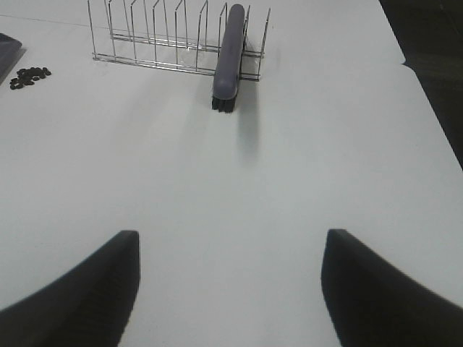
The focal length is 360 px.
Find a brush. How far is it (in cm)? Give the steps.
Pixel: (229, 55)
Opposite edges: (218, 56), (241, 60)
Apparent size = sqrt((241 - 218)^2 + (60 - 56)^2) = 23 px
True size: about 3.2 cm
Distance = focal length * true size / apparent size = 360 * 3.2 / 23 = 50.1 cm
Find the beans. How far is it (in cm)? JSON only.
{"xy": [28, 74], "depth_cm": 59.7}
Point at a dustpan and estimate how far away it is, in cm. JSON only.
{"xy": [6, 47], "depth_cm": 63.2}
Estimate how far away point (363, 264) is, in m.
0.094
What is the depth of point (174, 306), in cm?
35.8
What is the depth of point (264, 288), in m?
0.379
